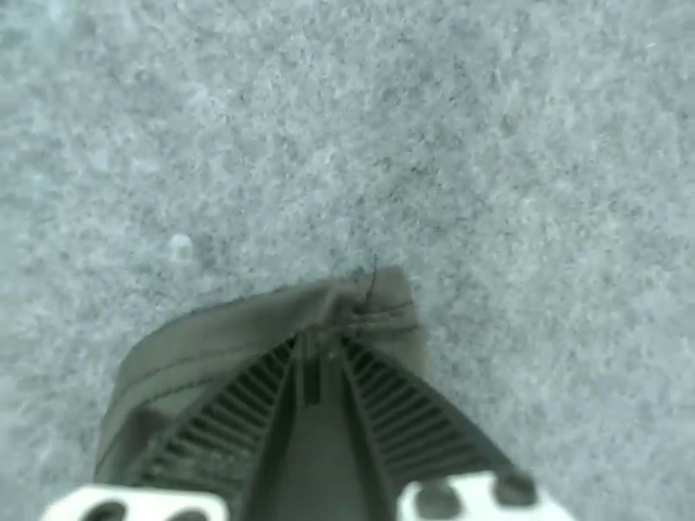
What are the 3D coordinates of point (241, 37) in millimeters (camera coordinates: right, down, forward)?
(-25, -54, 119)

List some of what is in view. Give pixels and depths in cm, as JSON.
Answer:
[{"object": "olive shirt", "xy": [217, 337], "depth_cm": 12.0}]

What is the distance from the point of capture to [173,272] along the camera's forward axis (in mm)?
120

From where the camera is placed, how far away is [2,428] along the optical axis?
11.1cm

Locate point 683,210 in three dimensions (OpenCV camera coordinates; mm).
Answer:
(128, -20, 186)

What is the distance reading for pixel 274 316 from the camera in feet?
0.410

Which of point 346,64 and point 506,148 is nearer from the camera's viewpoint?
point 346,64

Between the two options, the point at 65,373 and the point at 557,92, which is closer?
the point at 65,373

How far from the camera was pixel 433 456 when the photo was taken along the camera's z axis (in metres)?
0.084

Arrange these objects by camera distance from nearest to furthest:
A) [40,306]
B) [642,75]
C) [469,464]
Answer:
[469,464]
[40,306]
[642,75]

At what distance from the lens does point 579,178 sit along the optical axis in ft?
0.539

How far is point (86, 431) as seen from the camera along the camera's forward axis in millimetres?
118

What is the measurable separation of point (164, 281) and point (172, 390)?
2.6 centimetres

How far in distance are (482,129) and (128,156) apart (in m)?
0.099

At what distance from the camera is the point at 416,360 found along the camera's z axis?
14.7 centimetres

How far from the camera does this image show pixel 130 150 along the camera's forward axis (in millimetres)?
113

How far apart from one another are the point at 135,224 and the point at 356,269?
2.30 inches

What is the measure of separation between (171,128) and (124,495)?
3.12 inches
